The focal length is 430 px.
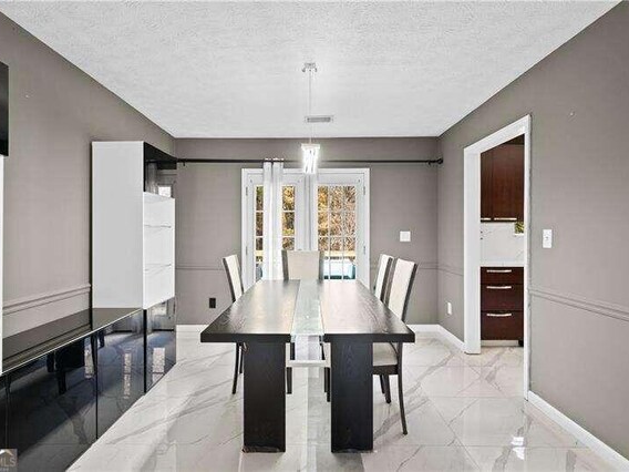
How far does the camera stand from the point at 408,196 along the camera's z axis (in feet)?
18.5

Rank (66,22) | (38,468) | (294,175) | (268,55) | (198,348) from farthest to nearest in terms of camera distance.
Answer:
1. (294,175)
2. (198,348)
3. (268,55)
4. (66,22)
5. (38,468)

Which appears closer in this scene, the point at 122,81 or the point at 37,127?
the point at 37,127

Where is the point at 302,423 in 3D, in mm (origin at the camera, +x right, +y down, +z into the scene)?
(-78, 1247, 2885)

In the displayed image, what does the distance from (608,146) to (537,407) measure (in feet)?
6.16

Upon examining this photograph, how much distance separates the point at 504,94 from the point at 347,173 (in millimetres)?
2269

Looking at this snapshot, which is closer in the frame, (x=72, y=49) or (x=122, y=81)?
(x=72, y=49)

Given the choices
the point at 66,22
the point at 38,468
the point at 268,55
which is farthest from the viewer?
the point at 268,55

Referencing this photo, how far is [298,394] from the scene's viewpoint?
3408mm

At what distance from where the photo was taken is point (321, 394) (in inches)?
134

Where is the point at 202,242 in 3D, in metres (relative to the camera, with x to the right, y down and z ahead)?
(-1.45, 0.08, 5.57)

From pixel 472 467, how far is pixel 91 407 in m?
2.20

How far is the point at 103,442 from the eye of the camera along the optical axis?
2599 millimetres

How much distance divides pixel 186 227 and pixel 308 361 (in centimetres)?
331

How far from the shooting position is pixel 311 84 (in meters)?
3.58

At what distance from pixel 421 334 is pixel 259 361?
3.54 metres

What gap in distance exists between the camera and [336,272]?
18.8 ft

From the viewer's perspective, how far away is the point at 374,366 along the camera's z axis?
8.85ft

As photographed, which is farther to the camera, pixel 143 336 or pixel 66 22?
pixel 143 336

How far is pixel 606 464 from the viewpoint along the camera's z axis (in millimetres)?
2437

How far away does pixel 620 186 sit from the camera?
2412 millimetres

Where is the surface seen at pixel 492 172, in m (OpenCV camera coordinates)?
(2.00, -0.72, 4.96)

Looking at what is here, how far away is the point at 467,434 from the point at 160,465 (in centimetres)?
185
